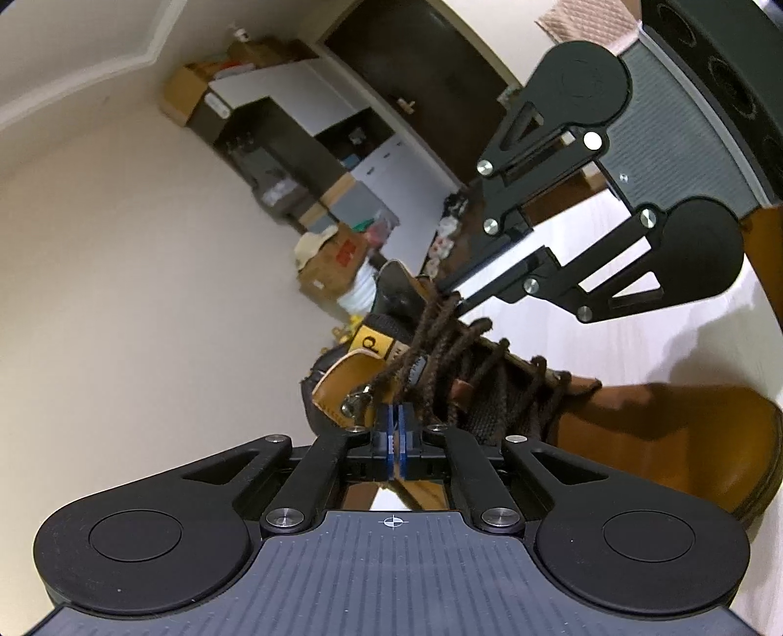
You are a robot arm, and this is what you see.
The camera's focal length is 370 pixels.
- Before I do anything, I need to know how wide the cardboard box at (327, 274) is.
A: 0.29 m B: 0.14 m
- A
